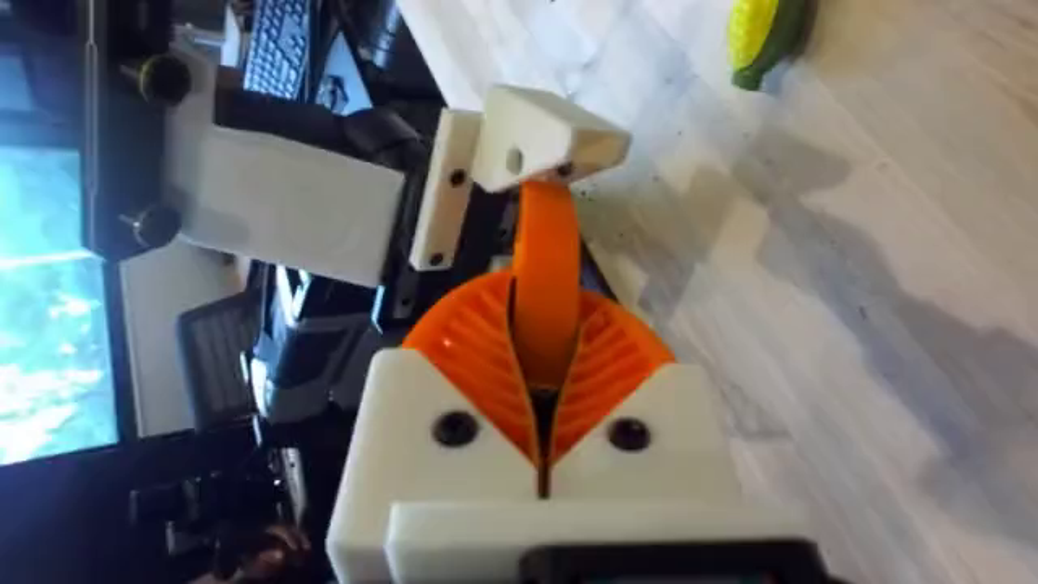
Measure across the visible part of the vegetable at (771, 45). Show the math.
Real size ≈ 3.8 cm
Edge pixels: (729, 45), (800, 45)
Size in pixels = 800 - 729 = 71 px
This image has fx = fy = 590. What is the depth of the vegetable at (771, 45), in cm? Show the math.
Depth = focal length * real size / size in pixels = 590 * 3.8 / 71 = 31.6 cm
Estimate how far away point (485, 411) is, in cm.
14.6
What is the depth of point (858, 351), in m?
0.295
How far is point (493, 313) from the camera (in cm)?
17.2
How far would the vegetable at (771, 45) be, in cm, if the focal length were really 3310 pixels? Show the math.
Depth = focal length * real size / size in pixels = 3310 * 3.8 / 71 = 177.2 cm
